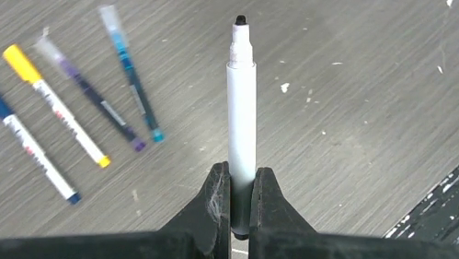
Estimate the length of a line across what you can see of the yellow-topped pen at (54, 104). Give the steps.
True size ≈ 14.0 cm
Opposite edges: (7, 48), (106, 165)
Size in the image = √((106 - 7)² + (165 - 48)²) = 153 px
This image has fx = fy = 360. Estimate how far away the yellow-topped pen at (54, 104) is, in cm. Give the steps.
Distance = focal length · true size / size in the image = 360 · 14.0 / 153 = 32.9 cm
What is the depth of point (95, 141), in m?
0.343
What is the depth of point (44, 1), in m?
0.344
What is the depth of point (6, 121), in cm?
32.4
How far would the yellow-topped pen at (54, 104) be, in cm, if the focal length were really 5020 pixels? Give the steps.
Distance = focal length · true size / size in the image = 5020 · 14.0 / 153 = 459.3 cm
